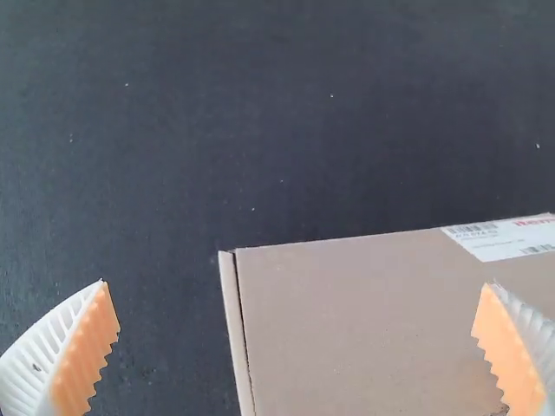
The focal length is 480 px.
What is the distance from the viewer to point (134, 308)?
0.273 metres

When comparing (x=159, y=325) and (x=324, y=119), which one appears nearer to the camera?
(x=159, y=325)

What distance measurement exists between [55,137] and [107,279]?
12.1cm

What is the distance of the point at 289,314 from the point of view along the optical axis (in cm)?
18.3

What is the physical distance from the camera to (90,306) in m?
0.113

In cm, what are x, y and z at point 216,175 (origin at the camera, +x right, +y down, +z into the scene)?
(-5.4, -2.7, 31.0)

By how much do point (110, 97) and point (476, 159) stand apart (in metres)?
0.278

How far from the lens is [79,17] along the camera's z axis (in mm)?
356

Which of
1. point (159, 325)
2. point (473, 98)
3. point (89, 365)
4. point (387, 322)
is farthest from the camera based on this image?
point (473, 98)

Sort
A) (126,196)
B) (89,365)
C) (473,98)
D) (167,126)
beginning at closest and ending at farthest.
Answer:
(89,365)
(126,196)
(167,126)
(473,98)

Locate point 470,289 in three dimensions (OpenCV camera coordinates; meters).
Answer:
(0.073, 0.031, 0.190)

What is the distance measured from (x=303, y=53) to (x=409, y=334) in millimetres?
250

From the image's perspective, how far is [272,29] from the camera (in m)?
0.361

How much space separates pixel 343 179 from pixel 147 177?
0.131m

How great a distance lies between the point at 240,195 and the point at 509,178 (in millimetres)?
199

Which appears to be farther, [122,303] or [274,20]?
[274,20]

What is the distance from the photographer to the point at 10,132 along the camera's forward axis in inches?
12.16

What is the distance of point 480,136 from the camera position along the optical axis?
34.2 cm

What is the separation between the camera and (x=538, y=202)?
32.6cm

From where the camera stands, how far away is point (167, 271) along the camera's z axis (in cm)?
28.4

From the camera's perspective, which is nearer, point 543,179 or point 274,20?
point 543,179

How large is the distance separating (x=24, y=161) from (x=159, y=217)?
0.124 m

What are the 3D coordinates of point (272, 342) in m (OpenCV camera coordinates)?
(-0.010, 0.048, 0.177)
